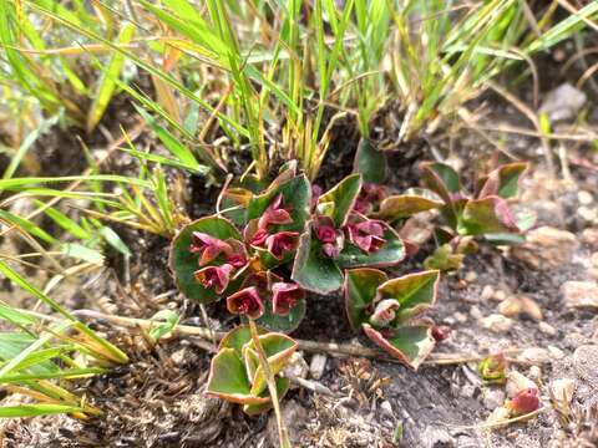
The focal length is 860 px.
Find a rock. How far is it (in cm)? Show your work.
Pixel: (546, 248)
Edge pixels: (511, 254), (578, 243)
Size in pixels = sqrt((578 - 511)**2 + (254 - 243)**2) = 68 px
Physical size ~ 2.3 cm
Depth = focal length * physical size / size in pixels = 860 * 2.3 / 68 = 29.1 cm
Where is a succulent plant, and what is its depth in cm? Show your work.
Pixel: (393, 311)
Edge pixels: (353, 269), (431, 350)
Size in pixels = sqrt((431 - 353)**2 + (350 - 269)**2) = 112 px
Physical size ~ 3.3 cm
Depth = focal length * physical size / size in pixels = 860 * 3.3 / 112 = 25.3 cm
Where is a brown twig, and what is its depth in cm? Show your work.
Pixel: (302, 344)
Edge pixels: (77, 314), (522, 362)
Size in pixels = sqrt((522 - 77)**2 + (362 - 314)**2) = 448 px
Physical size ~ 13.2 cm
Depth = focal length * physical size / size in pixels = 860 * 13.2 / 448 = 25.3 cm
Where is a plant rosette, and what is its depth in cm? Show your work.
Pixel: (279, 247)
Edge pixels: (172, 271), (386, 224)
Size in pixels = sqrt((386 - 172)**2 + (271 - 224)**2) = 219 px
Physical size ~ 6.4 cm
Depth = focal length * physical size / size in pixels = 860 * 6.4 / 219 = 25.1 cm
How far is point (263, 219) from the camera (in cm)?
24.8
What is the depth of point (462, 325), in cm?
26.8
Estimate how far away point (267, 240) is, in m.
0.245
